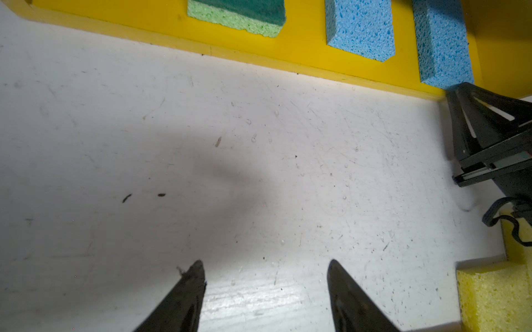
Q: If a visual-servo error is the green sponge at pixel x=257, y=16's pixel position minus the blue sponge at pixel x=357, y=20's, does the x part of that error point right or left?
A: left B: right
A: A
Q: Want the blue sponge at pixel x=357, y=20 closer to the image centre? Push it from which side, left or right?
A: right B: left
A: A
